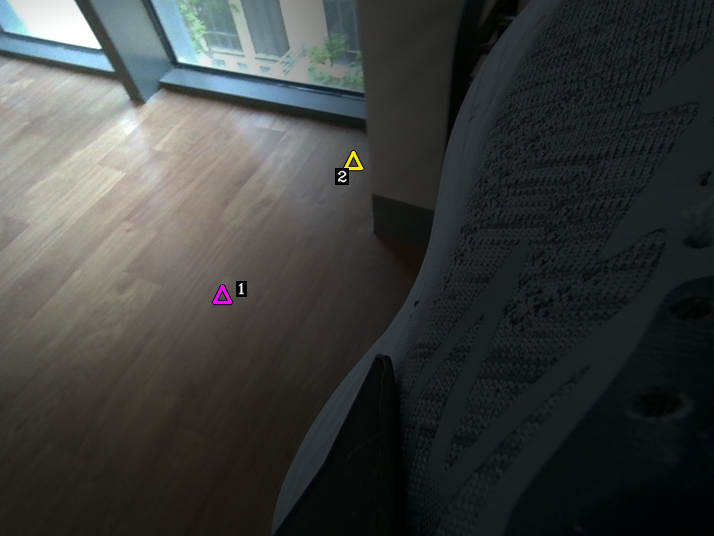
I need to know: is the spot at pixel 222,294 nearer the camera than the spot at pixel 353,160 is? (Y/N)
Y
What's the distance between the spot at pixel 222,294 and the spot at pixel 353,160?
43.1 cm
